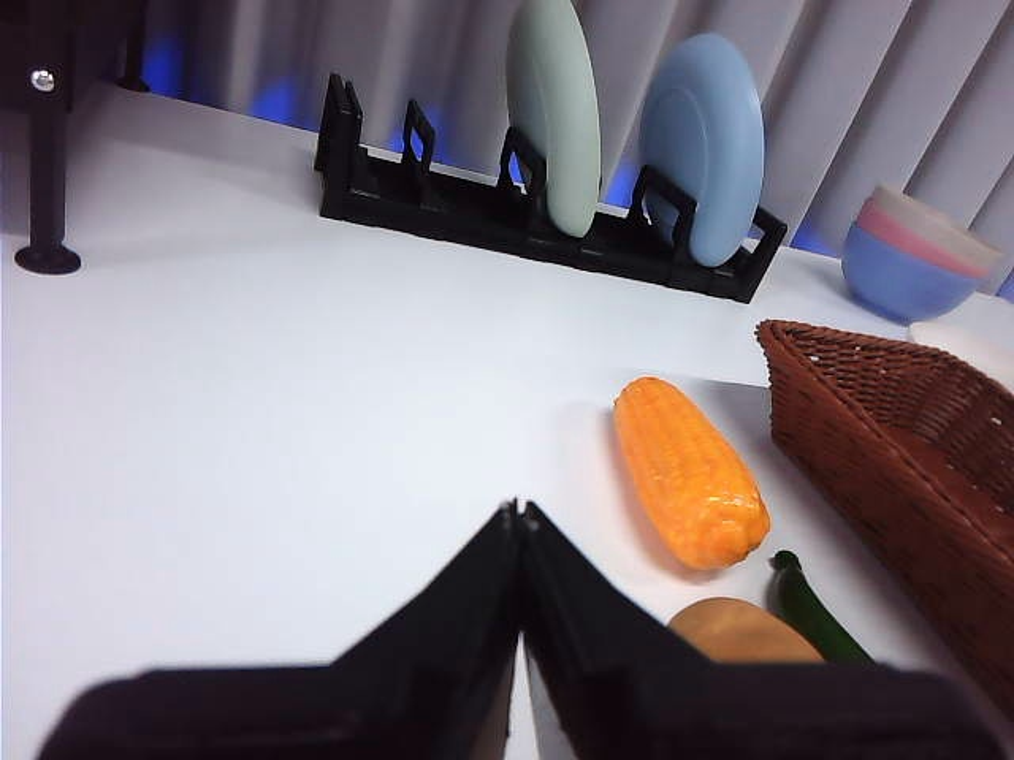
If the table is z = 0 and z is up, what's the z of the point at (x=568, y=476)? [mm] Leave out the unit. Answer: 0
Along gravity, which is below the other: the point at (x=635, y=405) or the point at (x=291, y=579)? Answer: point at (x=291, y=579)
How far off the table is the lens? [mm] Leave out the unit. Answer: 201
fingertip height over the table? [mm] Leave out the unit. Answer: 115
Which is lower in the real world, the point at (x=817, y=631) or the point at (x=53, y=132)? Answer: point at (x=817, y=631)
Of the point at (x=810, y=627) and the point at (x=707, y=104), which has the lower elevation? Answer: point at (x=810, y=627)
